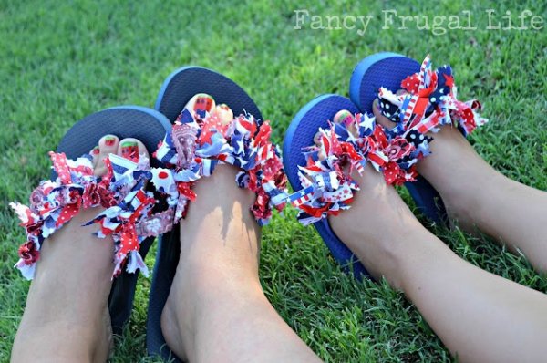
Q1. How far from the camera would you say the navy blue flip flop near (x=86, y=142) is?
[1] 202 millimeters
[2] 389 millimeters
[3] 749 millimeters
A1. 3

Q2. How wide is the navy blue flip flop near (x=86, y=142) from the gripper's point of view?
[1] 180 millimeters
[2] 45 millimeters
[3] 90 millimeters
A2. 3

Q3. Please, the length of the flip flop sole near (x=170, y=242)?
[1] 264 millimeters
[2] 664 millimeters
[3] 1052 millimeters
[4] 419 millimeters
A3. 1

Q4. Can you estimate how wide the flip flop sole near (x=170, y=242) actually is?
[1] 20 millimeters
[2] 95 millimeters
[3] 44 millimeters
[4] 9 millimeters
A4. 2

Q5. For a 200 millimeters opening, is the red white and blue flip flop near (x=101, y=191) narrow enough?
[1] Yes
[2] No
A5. 1

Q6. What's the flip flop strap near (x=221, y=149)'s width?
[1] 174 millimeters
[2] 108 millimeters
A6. 2

